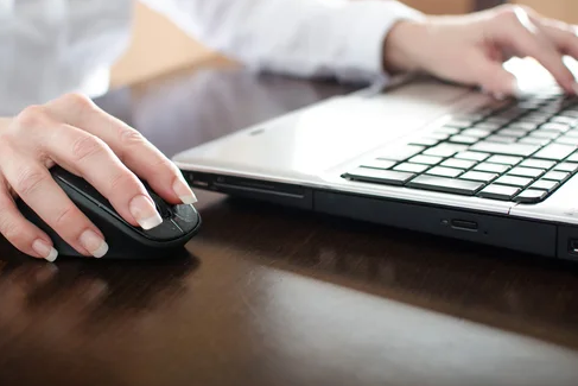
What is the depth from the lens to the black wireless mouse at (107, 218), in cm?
55.6
